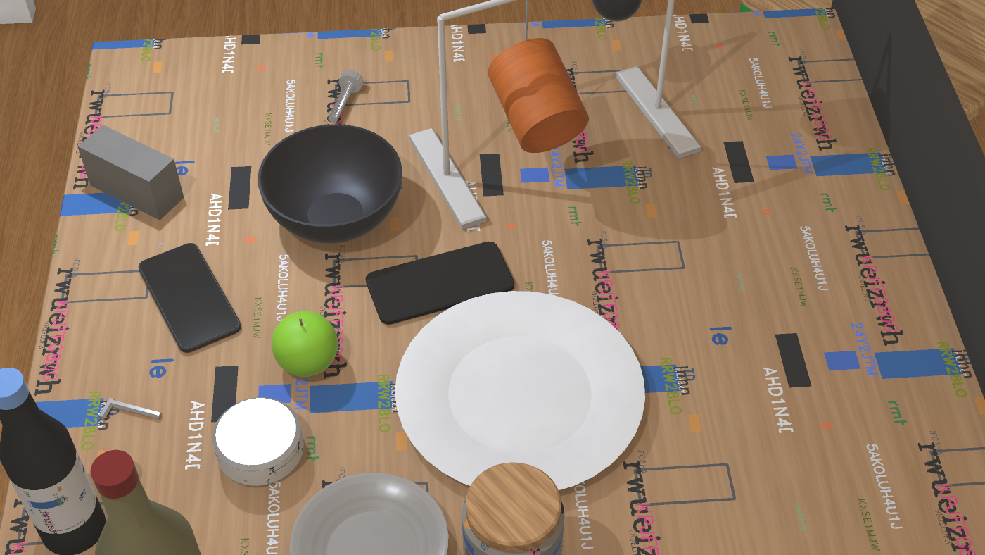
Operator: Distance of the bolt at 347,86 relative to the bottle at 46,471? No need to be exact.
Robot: 2 ft.
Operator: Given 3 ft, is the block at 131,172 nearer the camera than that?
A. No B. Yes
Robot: A.
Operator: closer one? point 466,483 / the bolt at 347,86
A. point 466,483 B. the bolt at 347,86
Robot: A.
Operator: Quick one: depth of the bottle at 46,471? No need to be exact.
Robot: 4 ft.
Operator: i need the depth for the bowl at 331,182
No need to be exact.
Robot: 5 ft.
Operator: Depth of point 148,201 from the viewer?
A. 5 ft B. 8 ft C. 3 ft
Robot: A.
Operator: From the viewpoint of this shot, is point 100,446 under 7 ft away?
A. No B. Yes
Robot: B.
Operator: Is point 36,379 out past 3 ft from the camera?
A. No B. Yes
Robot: B.
